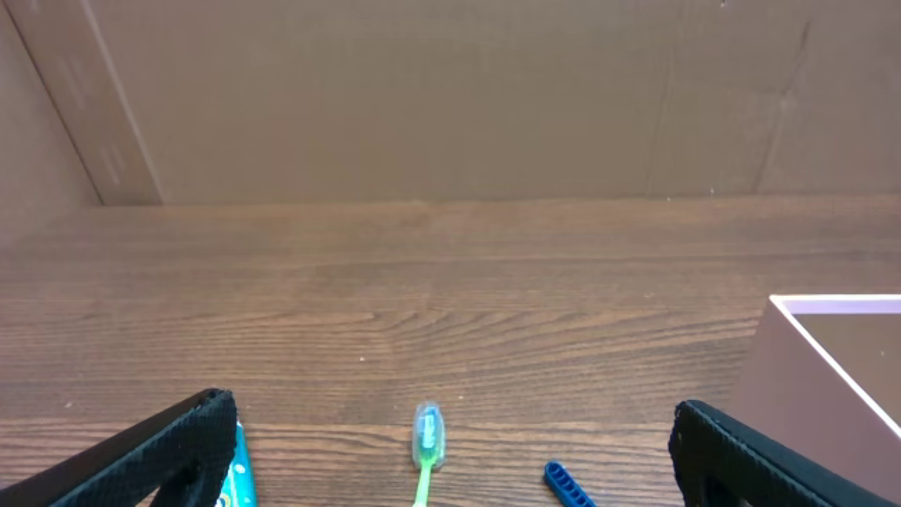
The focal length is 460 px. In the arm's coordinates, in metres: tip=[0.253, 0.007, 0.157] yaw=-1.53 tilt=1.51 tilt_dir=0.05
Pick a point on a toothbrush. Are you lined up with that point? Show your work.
Toothbrush: pixel (427, 421)
Going straight down, the gripper lands: below the picture
Offset right in the picture ≈ -0.018 m
Offset up in the picture ≈ 0.123 m
Picture right, in the arm's axes = (cos(yaw), sin(yaw)) = (cos(-1.53), sin(-1.53)) = (0.041, -0.999)
Picture up, in the arm's axes = (-sin(yaw), cos(yaw)) = (0.999, 0.041)
Move = offset right × picture right + offset up × picture up = -0.018 × (0.041, -0.999) + 0.123 × (0.999, 0.041) = (0.122, 0.023) m
Target = tip + move = (0.253, 0.007) + (0.122, 0.023) = (0.375, 0.030) m
Distance to move = √(0.122² + 0.023²) = 0.124 m
Lined up (within 0.02 m)? 0.124 ≥ 0.02, so no
